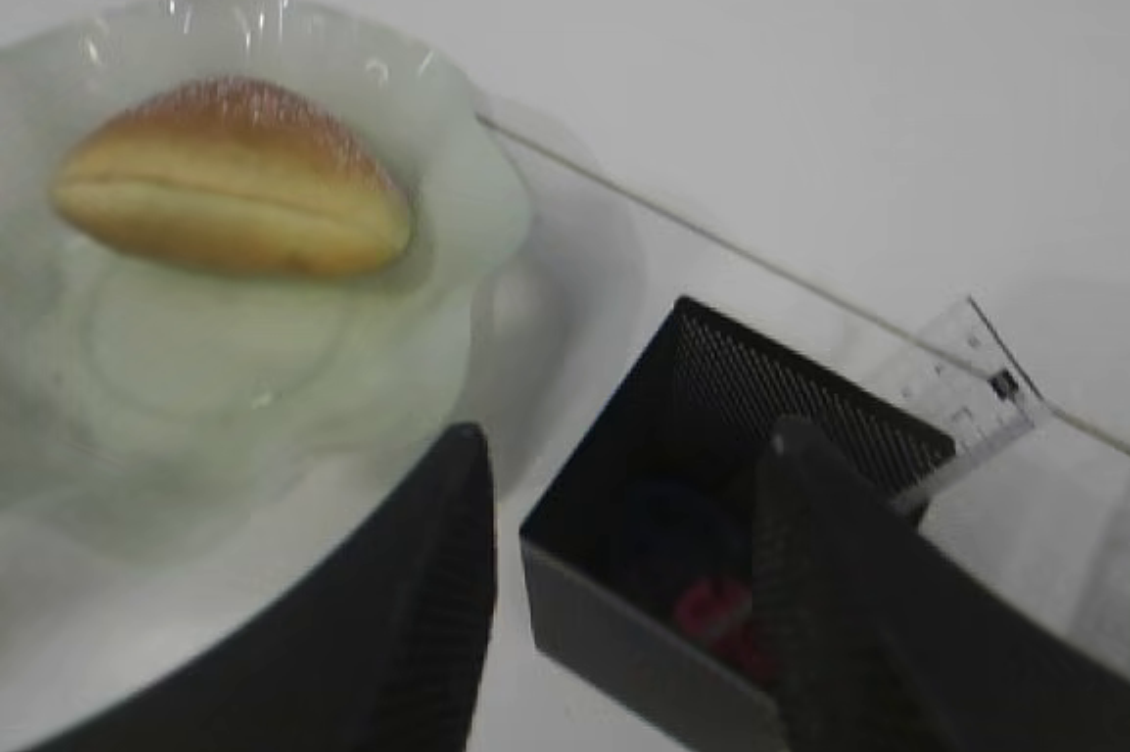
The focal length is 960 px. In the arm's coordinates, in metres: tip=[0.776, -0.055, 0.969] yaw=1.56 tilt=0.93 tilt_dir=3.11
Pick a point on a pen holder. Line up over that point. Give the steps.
Pen holder: at (647, 639)
Going straight down, the gripper lands at: (601, 577)
Gap right in the image ≈ 0.010 m
Gap up in the image ≈ -0.010 m
Image right, in the arm's axes = (cos(yaw), sin(yaw)) = (cos(1.56), sin(1.56)) = (0.011, 1.000)
Image up, in the arm's axes = (-sin(yaw), cos(yaw)) = (-1.000, 0.011)
Move = gap right × image right + gap up × image up = 0.010 × (0.011, 1.000) + (-0.010) × (-1.000, 0.011) = (0.010, 0.010) m
Goal = tip + move = (0.776, -0.055) + (0.010, 0.010) = (0.786, -0.045) m
Length of the move = √(0.010² + 0.010²) = 0.014 m
Lined up before the move (within 0.02 m)? 0.014 < 0.02, so yes
